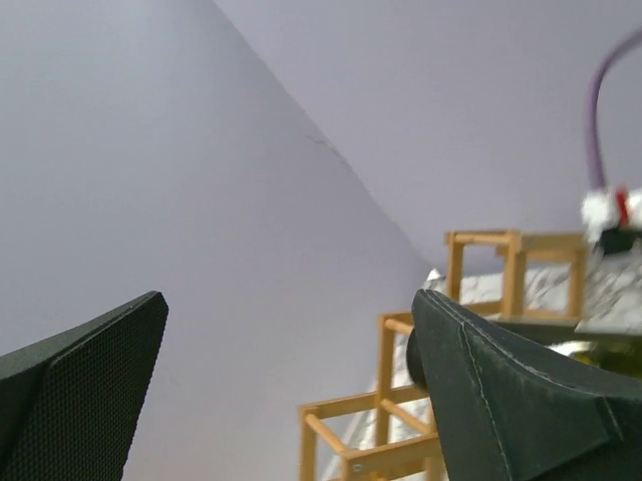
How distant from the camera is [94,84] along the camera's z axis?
63.8 centimetres

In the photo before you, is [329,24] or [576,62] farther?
[329,24]

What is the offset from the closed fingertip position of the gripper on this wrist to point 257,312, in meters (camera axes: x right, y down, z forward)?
(-0.098, 0.102, 0.591)

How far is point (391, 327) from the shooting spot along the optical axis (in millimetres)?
532

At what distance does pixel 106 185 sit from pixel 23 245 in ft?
0.444

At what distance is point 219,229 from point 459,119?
432 mm

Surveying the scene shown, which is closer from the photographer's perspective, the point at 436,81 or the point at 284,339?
the point at 436,81

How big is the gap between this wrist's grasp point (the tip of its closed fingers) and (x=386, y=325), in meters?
0.411

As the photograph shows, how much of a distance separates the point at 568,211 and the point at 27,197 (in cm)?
81.0

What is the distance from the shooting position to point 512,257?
50.0 centimetres

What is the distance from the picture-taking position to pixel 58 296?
563 mm

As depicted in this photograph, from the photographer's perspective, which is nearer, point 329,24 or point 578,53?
point 578,53

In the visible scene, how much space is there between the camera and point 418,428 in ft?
1.590

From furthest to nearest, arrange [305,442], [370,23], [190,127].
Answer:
[190,127], [370,23], [305,442]

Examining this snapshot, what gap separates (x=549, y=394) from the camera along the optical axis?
0.069 meters

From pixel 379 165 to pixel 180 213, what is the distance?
40.0 cm

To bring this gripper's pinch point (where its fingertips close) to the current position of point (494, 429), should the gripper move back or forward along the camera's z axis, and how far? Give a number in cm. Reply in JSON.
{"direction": "back", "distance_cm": 5.9}

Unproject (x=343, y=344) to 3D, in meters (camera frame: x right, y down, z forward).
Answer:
(0.043, 0.201, 0.841)

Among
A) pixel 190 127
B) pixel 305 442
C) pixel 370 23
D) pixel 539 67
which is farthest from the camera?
pixel 190 127

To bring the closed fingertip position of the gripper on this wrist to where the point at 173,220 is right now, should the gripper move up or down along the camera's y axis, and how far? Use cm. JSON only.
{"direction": "up", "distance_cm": 5.1}

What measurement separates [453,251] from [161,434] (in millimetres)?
490

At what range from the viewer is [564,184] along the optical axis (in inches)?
27.19

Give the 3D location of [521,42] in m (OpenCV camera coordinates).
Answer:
(0.266, -0.263, 0.583)

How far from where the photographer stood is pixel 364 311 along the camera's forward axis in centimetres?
88.9

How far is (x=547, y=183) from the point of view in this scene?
704 mm

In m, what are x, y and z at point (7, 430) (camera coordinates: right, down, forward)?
(-0.052, 0.031, 0.069)

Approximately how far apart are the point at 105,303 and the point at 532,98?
66.8cm
